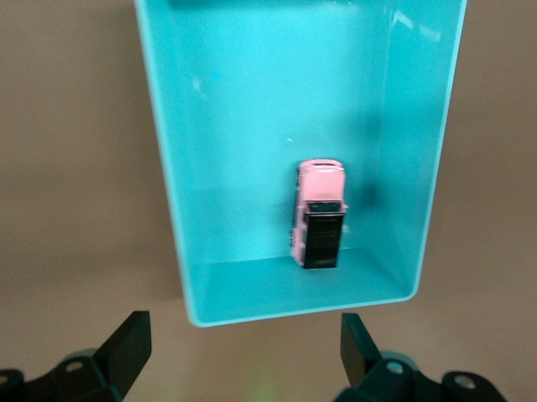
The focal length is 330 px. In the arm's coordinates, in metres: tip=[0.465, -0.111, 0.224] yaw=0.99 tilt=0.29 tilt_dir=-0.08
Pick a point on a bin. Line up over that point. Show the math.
Bin: pixel (235, 184)
Going straight down, the gripper lands at: (231, 182)
Gap right in the image ≈ 0.005 m
Gap up in the image ≈ -0.003 m
Image right, in the arm's axes = (cos(yaw), sin(yaw)) = (cos(0.99), sin(0.99)) = (0.549, 0.836)
Image up, in the arm's axes = (-sin(yaw), cos(yaw)) = (-0.836, 0.549)
Move = gap right × image right + gap up × image up = 0.005 × (0.549, 0.836) + (-0.003) × (-0.836, 0.549) = (0.005, 0.003) m
Goal = tip + move = (0.465, -0.111) + (0.005, 0.003) = (0.470, -0.108) m
Distance to move = √(0.005² + 0.003²) = 0.006 m
Lined up to begin with (within 0.02 m)? 0.006 < 0.02, so yes
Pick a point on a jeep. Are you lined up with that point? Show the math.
Jeep: pixel (319, 213)
Going straight down, the gripper lands at: (231, 182)
Gap right in the image ≈ 0.094 m
Gap up in the image ≈ -0.028 m
Image right, in the arm's axes = (cos(yaw), sin(yaw)) = (cos(0.99), sin(0.99)) = (0.549, 0.836)
Image up, in the arm's axes = (-sin(yaw), cos(yaw)) = (-0.836, 0.549)
Move = gap right × image right + gap up × image up = 0.094 × (0.549, 0.836) + (-0.028) × (-0.836, 0.549) = (0.075, 0.063) m
Goal = tip + move = (0.465, -0.111) + (0.075, 0.063) = (0.540, -0.048) m
Distance to move = √(0.075² + 0.063²) = 0.098 m
Lined up (within 0.02 m)? 0.098 ≥ 0.02, so no
